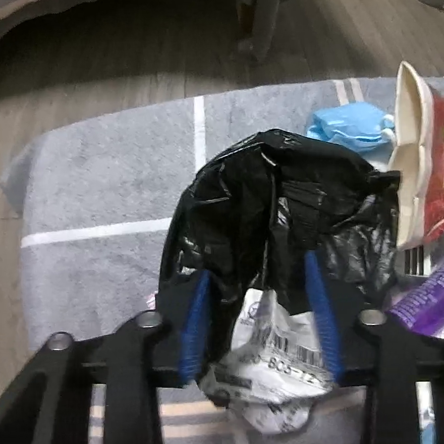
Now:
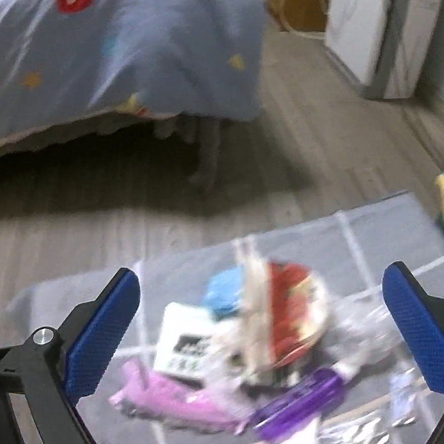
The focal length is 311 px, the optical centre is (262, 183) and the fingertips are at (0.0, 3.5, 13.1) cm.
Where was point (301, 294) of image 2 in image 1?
out of view
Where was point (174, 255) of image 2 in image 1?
[253, 89]
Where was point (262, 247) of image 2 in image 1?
[371, 92]
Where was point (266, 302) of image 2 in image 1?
[430, 137]
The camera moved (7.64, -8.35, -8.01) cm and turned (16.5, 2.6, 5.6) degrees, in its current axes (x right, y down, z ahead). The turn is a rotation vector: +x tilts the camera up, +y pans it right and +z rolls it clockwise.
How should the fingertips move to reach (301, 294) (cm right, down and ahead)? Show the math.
Same point in image 1: out of view, so can't triangulate
Depth ≈ 25.3 cm
Right of the camera ≈ 3.3 cm
Down from the camera ≈ 9.5 cm
Offset = (right, down, depth) − fingertips = (3.3, 9.5, 25.3) − (0.0, 3.5, 13.1) = (3.3, 6.0, 12.2) cm
Between the fingers? no
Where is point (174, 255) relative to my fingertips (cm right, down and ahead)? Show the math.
Same point in image 1: (253, 89)
Lens distortion: too large to triangulate
Depth ≈ 33.1 cm
Right of the camera ≈ -9.8 cm
Down from the camera ≈ 8.1 cm
Offset = (right, down, depth) − fingertips = (-9.8, 8.1, 33.1) − (0.0, 3.5, 13.1) = (-9.8, 4.6, 20.0) cm
Between the fingers? no
